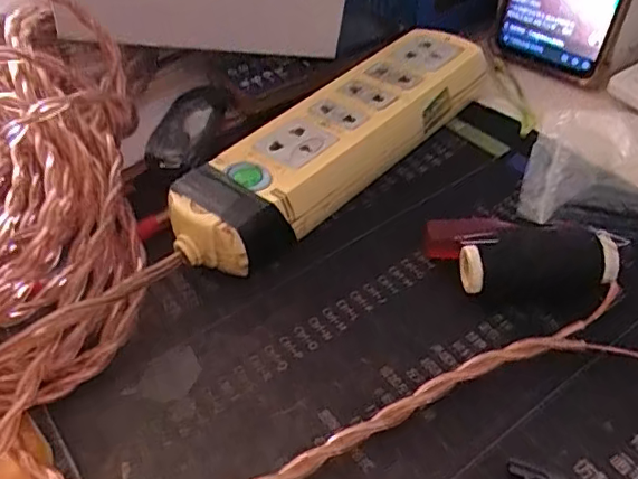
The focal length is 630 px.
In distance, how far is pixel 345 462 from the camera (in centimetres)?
23.3

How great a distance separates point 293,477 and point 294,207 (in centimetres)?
12.3

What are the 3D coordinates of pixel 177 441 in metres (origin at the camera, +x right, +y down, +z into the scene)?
(-0.055, 0.079, 0.245)

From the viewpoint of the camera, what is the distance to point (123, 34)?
0.427 meters

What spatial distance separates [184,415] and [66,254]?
0.092 meters

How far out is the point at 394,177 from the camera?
34.8 cm

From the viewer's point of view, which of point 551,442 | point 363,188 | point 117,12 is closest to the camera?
point 551,442

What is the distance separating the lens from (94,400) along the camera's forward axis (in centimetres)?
25.9

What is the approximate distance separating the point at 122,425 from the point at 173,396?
2.2 centimetres

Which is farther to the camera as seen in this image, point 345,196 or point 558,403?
point 345,196

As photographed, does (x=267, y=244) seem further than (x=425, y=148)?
No

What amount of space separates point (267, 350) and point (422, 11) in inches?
10.71

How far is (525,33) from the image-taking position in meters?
0.409

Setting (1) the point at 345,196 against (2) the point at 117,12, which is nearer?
(1) the point at 345,196

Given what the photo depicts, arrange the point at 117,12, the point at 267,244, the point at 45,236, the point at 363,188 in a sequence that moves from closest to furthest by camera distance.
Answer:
the point at 45,236 → the point at 267,244 → the point at 363,188 → the point at 117,12

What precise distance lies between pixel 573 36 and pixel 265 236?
239mm

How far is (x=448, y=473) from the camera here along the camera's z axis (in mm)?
225

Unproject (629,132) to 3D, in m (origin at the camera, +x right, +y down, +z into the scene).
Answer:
(0.154, -0.053, 0.311)

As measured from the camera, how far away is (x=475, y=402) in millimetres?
242

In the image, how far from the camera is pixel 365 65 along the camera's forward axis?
0.370 m

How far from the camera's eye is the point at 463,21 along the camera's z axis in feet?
1.472

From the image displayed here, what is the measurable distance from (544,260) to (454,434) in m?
0.086

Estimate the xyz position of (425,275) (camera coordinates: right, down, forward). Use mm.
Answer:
(50, 17, 295)
